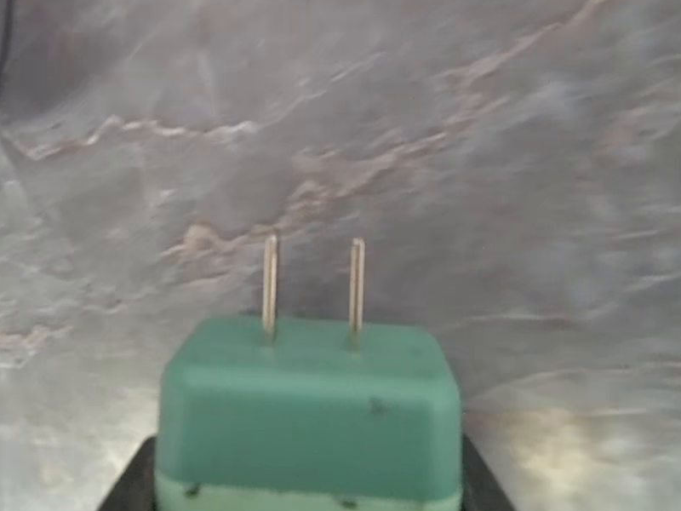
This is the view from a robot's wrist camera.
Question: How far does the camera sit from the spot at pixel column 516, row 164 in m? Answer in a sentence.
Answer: The camera sees the spot at pixel column 516, row 164 at a depth of 0.11 metres.

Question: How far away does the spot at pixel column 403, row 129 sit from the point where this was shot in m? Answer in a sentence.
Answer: The spot at pixel column 403, row 129 sits 0.11 metres from the camera.

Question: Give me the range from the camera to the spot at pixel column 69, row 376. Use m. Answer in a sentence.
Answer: Measured from the camera, the spot at pixel column 69, row 376 is 0.12 metres away.

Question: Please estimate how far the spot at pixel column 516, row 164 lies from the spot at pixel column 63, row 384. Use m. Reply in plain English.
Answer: Straight-line distance, the spot at pixel column 516, row 164 to the spot at pixel column 63, row 384: 0.10 metres.

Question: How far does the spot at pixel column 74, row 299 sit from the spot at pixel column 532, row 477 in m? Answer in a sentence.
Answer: The spot at pixel column 74, row 299 lies at a distance from the spot at pixel column 532, row 477 of about 0.09 metres.

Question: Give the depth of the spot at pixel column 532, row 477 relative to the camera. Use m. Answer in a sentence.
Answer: From where the picture was taken, the spot at pixel column 532, row 477 is about 0.12 metres away.

